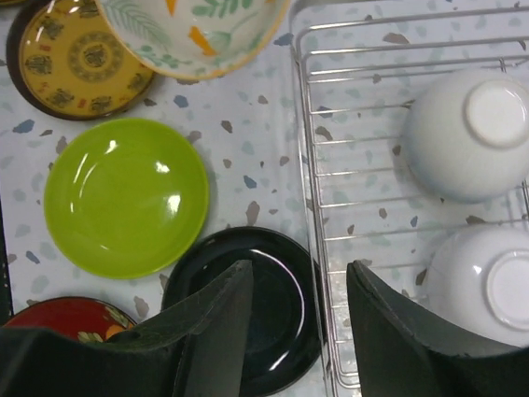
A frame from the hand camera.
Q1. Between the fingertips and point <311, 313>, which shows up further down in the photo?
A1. point <311, 313>

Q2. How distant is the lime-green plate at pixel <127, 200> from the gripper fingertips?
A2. 262 millimetres

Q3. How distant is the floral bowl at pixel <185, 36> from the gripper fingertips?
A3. 184 millimetres

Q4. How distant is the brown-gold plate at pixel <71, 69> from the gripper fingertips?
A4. 361 millimetres

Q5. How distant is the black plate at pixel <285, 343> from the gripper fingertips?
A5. 204 millimetres

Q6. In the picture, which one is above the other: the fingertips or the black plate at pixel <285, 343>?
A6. the fingertips

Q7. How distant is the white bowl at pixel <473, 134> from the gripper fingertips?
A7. 203 millimetres

